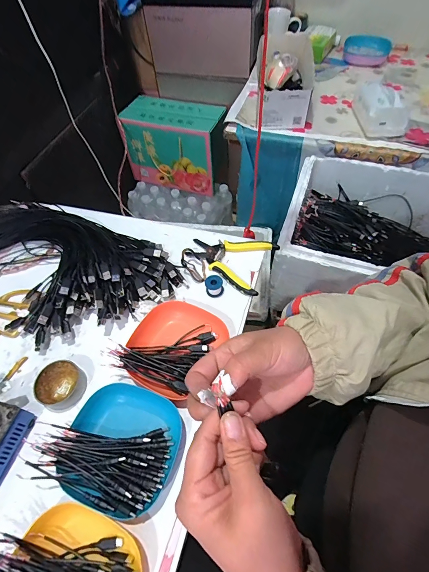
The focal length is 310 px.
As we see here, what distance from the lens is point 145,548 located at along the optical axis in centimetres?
34.0

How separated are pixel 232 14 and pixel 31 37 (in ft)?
1.564

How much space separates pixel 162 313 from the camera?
0.483 meters

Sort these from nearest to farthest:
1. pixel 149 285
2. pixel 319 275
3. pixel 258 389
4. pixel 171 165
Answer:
pixel 258 389, pixel 149 285, pixel 319 275, pixel 171 165

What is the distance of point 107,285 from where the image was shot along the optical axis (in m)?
0.506

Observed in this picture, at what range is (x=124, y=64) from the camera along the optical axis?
0.916 meters

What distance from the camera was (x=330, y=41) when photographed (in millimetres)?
951

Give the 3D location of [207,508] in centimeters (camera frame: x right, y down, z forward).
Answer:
(-0.4, 14.5, 20.1)

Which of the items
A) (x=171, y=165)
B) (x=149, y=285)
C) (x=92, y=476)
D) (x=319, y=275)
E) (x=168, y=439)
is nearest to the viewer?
(x=92, y=476)

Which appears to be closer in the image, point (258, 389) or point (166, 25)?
point (258, 389)

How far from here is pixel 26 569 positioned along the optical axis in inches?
12.40

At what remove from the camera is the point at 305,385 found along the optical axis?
278 mm

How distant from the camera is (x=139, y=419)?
41.5cm

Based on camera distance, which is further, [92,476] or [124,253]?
[124,253]

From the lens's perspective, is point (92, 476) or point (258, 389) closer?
point (258, 389)

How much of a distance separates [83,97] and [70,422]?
32.47 inches

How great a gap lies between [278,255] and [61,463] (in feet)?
1.575

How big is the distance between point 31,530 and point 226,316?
1.165ft

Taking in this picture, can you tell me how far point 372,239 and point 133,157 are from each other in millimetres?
834

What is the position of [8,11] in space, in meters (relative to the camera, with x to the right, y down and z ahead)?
(-0.396, -0.528, 0.589)

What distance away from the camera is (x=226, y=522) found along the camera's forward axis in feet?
0.648

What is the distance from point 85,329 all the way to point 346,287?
48.8cm

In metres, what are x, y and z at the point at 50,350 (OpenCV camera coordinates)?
(-0.262, 0.104, 0.489)
